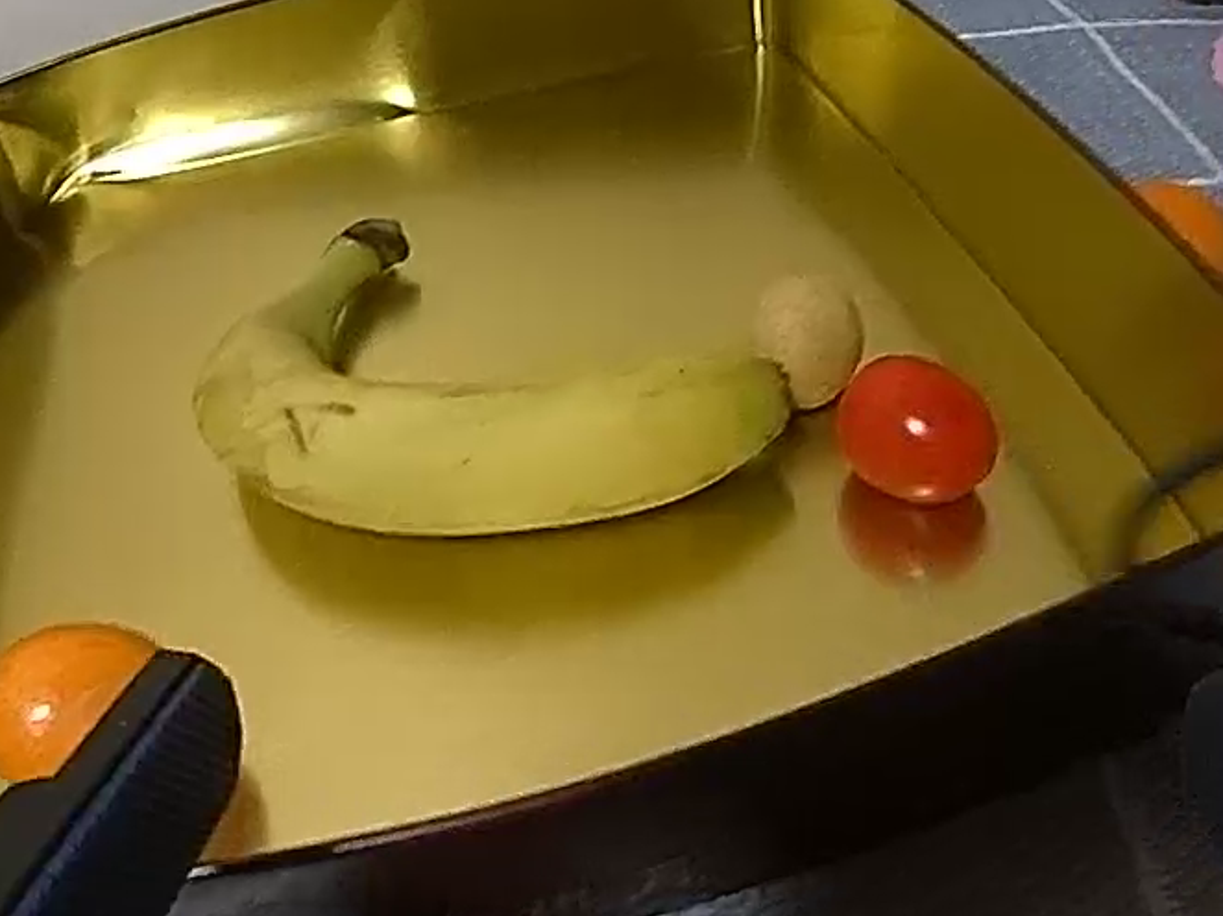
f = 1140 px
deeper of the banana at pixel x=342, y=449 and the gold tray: gold tray
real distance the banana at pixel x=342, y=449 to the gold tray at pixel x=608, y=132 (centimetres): 16.6
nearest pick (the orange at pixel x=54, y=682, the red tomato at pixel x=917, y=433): orange
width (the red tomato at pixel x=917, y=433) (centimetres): 3.2
